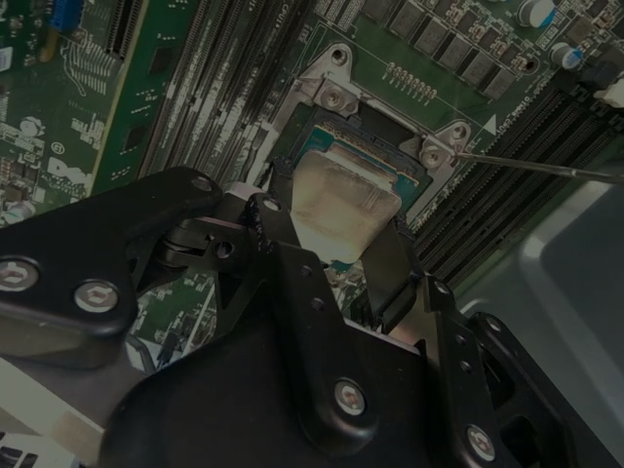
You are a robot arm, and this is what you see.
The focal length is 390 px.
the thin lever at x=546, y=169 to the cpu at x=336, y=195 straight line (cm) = 6.7
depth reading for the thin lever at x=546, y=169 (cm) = 11.4
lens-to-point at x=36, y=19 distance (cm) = 11.5
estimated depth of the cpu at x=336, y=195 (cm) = 14.3
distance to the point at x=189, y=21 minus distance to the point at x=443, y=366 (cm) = 4.4
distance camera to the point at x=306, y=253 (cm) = 9.4
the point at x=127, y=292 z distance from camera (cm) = 6.4
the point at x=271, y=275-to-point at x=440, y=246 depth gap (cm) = 9.5
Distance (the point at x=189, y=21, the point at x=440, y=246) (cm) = 13.7
